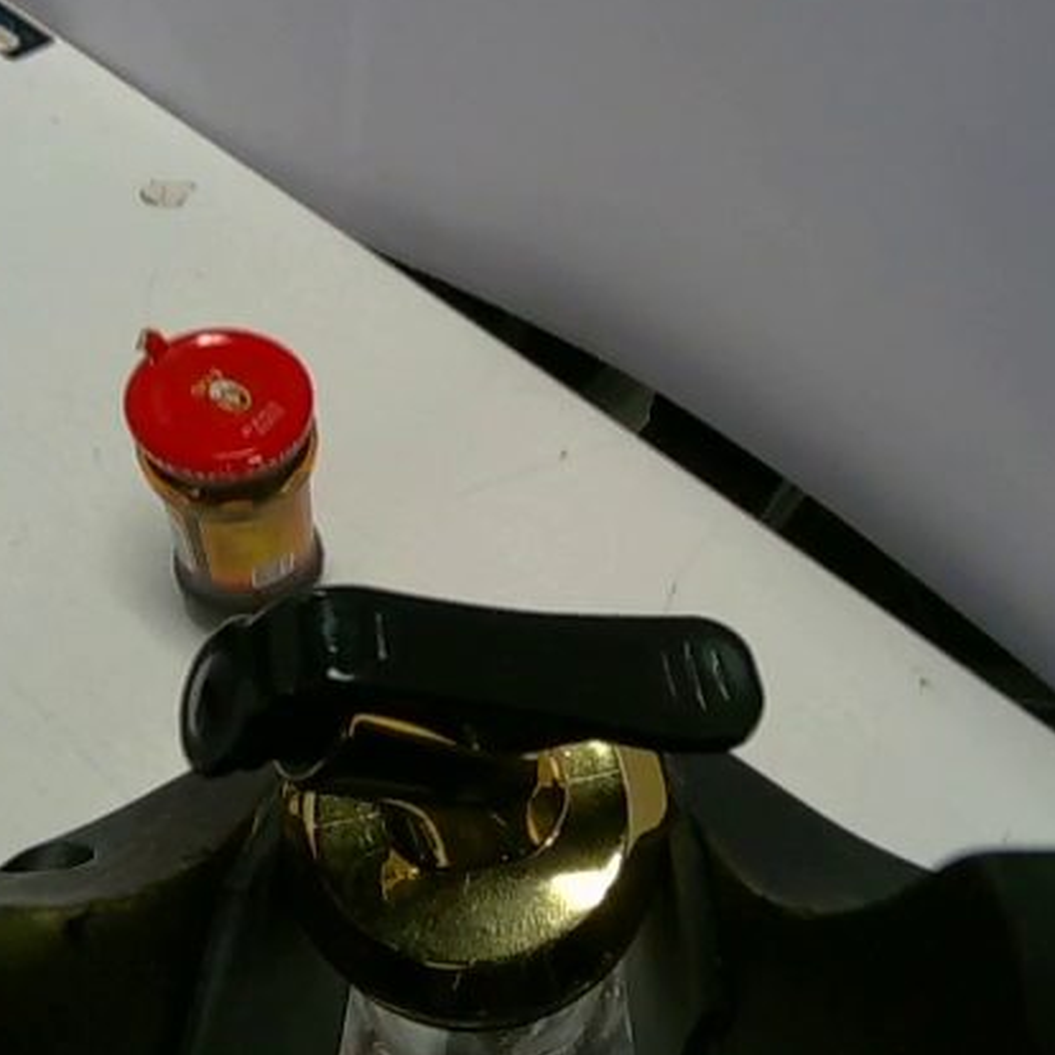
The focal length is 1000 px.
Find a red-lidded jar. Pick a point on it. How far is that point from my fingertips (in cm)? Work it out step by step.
Where the fingertips would meet: at (496, 679), depth ~ 14.9 cm
Red-lidded jar: at (217, 398), depth ~ 35.5 cm
Ahead = object depth - fingertip depth = 35.5 - 14.9 = 20.6 cm
Right of the fingertips ~ -10.8 cm
Down from the fingertips ~ -7.7 cm
Distance = sqrt(ahead**2 + right**2 + down**2) = sqrt(20.6**2 + (-10.8)**2 + (-7.7)**2) = 24.5 cm
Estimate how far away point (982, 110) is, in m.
0.365
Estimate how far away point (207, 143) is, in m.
0.617
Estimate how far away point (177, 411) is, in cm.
35.0
